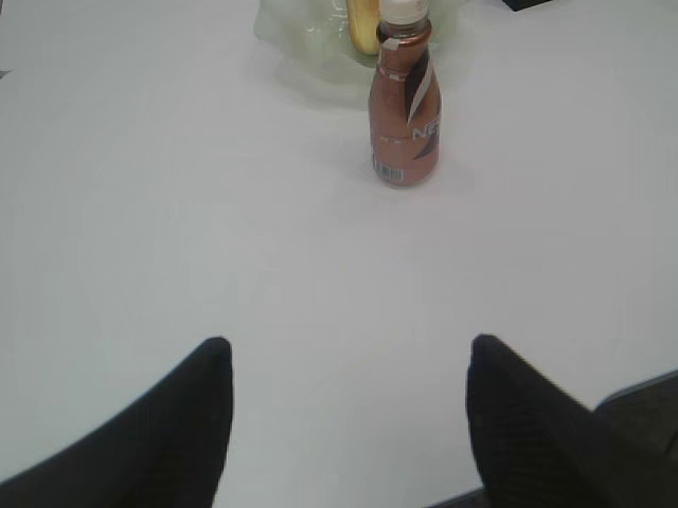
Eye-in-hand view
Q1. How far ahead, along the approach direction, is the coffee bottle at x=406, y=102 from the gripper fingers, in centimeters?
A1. approximately 30.0 cm

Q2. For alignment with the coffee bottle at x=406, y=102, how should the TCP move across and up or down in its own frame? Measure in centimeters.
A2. right by 4.6 cm / up by 2.7 cm

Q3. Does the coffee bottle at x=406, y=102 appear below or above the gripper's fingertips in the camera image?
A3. above

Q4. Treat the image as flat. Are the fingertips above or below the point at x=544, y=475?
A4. above

